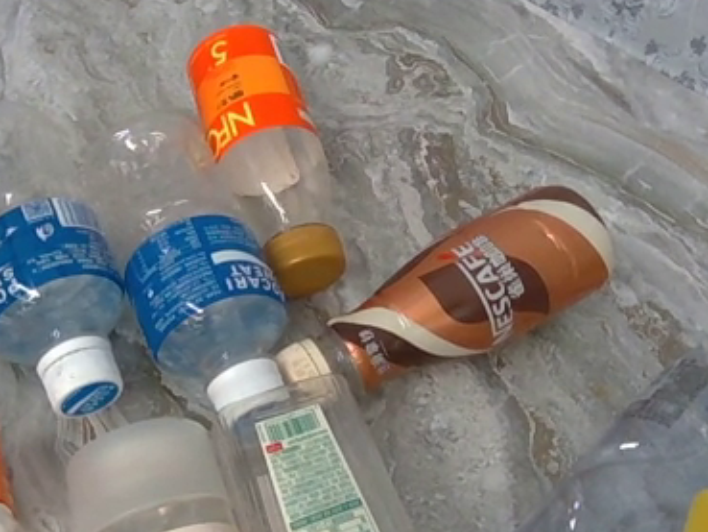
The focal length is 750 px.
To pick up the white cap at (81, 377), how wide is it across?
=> Something like 2.9 cm.
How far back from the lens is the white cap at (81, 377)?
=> Depth: 30.0 cm.
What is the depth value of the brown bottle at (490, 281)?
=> That's 33.2 cm.
